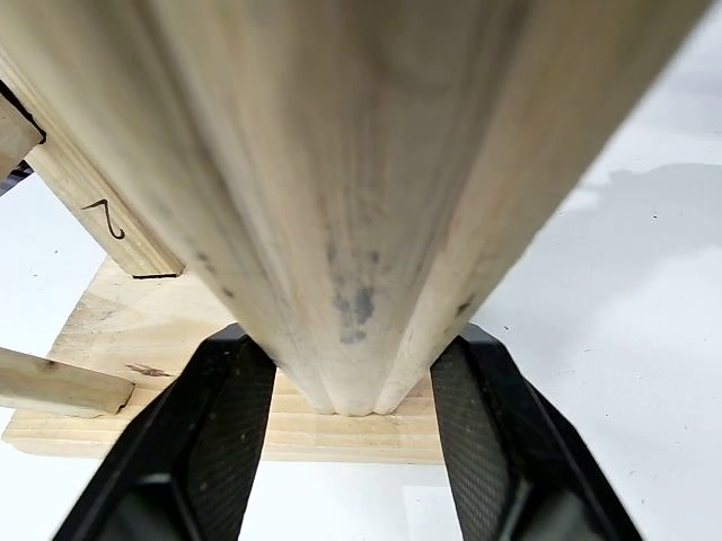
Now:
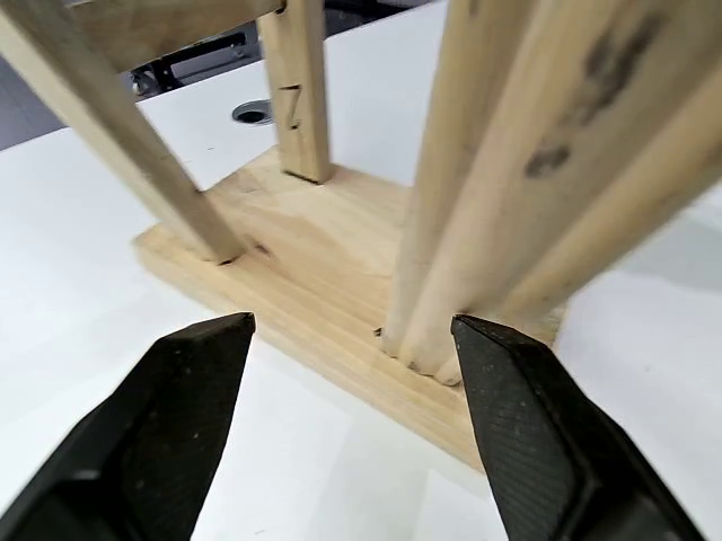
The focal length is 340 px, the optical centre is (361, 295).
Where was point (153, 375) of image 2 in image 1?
on the gripper
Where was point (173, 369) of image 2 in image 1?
on the gripper
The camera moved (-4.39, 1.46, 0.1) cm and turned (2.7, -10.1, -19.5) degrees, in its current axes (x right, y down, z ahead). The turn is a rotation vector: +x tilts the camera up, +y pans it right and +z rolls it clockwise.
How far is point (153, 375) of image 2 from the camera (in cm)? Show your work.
Match in image 1: it moves with the camera, so can't triangulate
Estimated depth ≈ 6.2 cm
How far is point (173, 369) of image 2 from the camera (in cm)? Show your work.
Match in image 1: it moves with the camera, so can't triangulate
Estimated depth ≈ 6.3 cm
